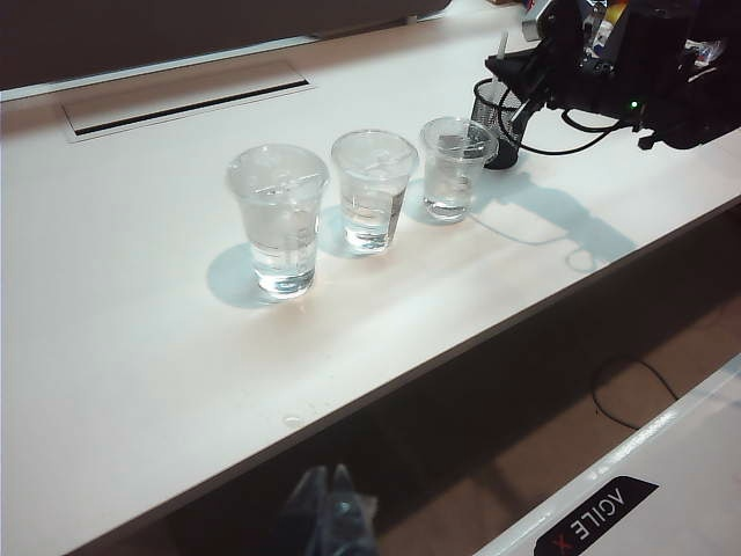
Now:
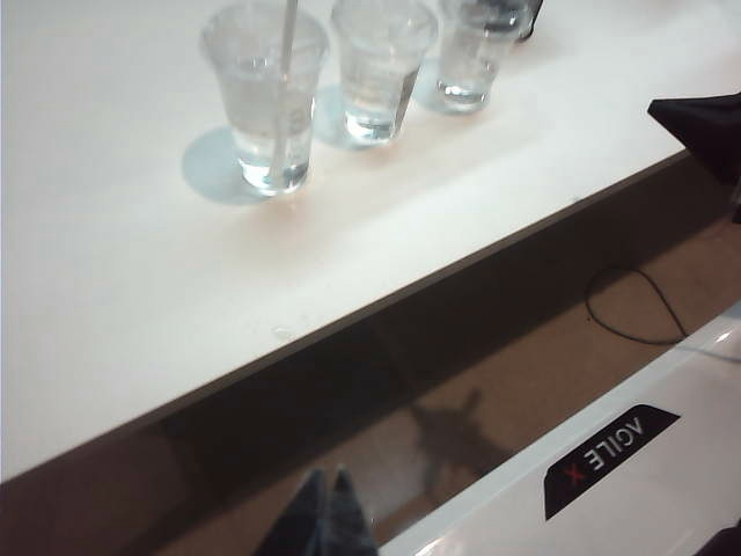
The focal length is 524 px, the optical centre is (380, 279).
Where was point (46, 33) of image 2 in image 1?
[94, 172]
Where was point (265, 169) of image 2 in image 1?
[277, 277]
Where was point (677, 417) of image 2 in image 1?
[656, 487]
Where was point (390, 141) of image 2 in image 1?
[385, 249]
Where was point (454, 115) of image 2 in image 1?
[439, 225]
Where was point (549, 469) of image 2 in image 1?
[538, 540]
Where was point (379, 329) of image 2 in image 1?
[388, 428]
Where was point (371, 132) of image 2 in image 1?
[368, 243]
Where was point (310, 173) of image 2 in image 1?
[316, 278]
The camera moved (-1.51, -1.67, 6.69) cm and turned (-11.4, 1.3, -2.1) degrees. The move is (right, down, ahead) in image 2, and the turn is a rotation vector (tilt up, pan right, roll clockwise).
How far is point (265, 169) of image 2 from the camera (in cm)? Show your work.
Same point in image 1: (277, 277)
Lens distortion: small
With the camera's turn undone = (277, 277) rotated by (11.4, -1.3, 2.1) degrees = (264, 167)
Shift in y = 167 - 169 = -2 px, too small to triangulate
Estimated depth ≈ 47.6 cm
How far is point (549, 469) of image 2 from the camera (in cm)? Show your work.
Same point in image 1: (538, 540)
Lens distortion: small
With the camera's turn undone = (538, 540) rotated by (11.4, -1.3, 2.1) degrees = (507, 424)
Shift in y = 424 - 469 = -45 px
Pixels from centre = 424 - 279 = 145 px
Depth = (focal length * move down - pixels from centre * move ahead) / shift = (524 * (-1.67) - 145 * 6.69) / (-45) = (-875.08 - 970.05) / (-45) = -1845.13 / (-45) = 41.0 cm
